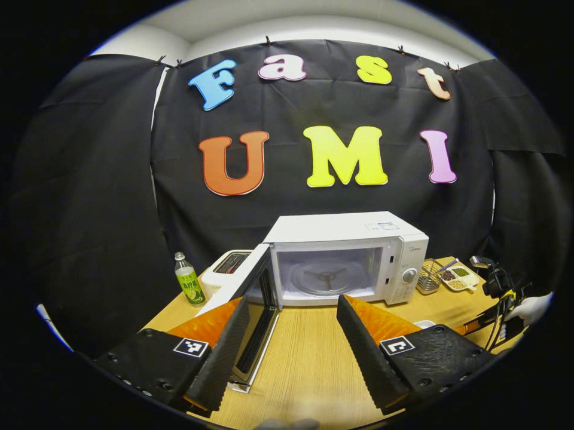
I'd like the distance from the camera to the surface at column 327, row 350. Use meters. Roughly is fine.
0.31
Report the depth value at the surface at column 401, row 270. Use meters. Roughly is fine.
0.37
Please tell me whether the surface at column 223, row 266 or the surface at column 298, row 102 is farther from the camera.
surface at column 298, row 102
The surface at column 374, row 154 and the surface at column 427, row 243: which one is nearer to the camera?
surface at column 427, row 243
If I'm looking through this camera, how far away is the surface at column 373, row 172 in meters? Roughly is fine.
0.70
